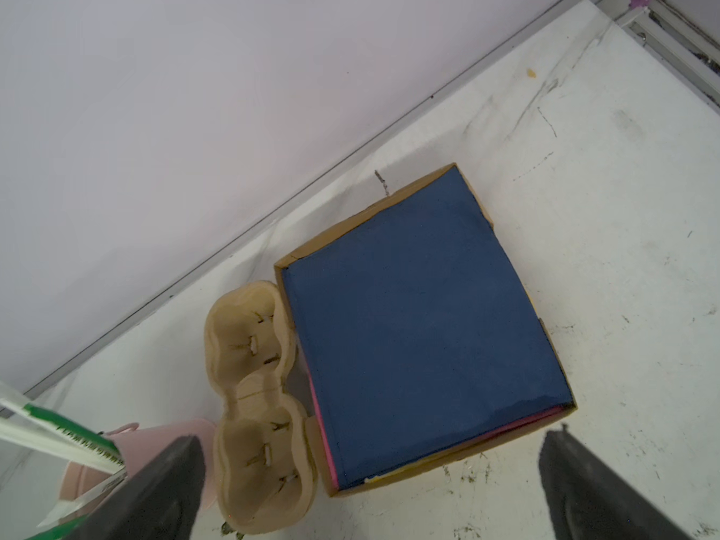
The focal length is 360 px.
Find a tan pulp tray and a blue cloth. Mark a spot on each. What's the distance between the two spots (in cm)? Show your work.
Tan pulp tray: at (262, 453), depth ~ 37.1 cm
Blue cloth: at (433, 362), depth ~ 30.6 cm
Offset across the image ~ 19.6 cm
Depth offset = 37.1 - 30.6 = 6.5 cm
Distance = sqrt(offset across the image**2 + depth offset**2) = sqrt(19.6**2 + 6.5**2) = 20.6 cm
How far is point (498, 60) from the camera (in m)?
0.41
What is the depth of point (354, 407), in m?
0.32
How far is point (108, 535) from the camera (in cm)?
6.4
